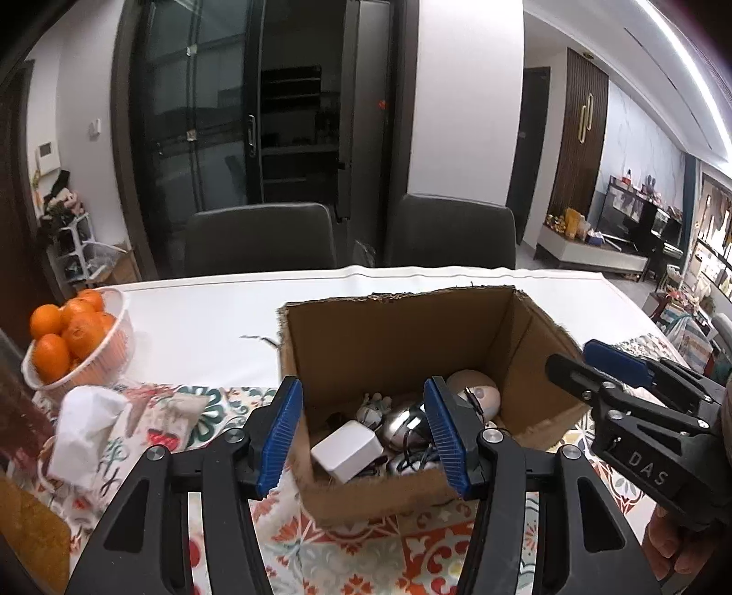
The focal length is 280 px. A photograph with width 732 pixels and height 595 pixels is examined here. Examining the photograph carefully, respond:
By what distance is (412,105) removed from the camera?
1.010m

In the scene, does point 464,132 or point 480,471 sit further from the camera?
point 464,132

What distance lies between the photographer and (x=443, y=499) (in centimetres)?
20.6

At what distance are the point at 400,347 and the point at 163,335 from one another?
395 mm

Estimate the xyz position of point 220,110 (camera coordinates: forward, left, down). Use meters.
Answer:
(0.977, 0.691, -0.978)

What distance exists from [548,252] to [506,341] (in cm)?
263.3

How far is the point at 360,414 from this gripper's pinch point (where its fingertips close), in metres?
0.155

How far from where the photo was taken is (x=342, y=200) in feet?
5.023

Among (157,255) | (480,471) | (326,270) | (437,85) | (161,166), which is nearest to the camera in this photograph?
(480,471)

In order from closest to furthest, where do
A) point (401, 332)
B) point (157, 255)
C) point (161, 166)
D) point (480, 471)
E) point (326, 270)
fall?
point (480, 471)
point (401, 332)
point (326, 270)
point (161, 166)
point (157, 255)

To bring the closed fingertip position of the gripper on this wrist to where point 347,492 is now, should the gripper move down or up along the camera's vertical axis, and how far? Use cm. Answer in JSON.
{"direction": "down", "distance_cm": 5.7}

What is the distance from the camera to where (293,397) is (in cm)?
10.3

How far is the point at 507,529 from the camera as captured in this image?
0.136 feet

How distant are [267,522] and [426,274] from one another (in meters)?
0.516

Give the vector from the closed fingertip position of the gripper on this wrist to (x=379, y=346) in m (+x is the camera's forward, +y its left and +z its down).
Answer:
(0.135, -0.016, -0.001)

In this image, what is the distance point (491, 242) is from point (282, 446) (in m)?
0.811

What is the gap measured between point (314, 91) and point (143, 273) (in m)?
2.506

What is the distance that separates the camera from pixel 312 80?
224.1 centimetres

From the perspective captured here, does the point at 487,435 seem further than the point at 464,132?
No

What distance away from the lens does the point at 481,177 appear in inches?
49.73

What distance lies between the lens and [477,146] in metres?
1.156

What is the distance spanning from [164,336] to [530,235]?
3104 mm

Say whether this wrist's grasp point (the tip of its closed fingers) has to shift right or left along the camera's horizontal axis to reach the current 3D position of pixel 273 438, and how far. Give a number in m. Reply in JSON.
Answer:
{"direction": "left", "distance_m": 0.027}

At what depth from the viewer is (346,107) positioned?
46.88 inches

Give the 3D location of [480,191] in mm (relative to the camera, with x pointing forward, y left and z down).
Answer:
(1311, -625, -641)

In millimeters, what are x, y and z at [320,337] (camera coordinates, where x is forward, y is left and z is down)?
(244, 37, 23)
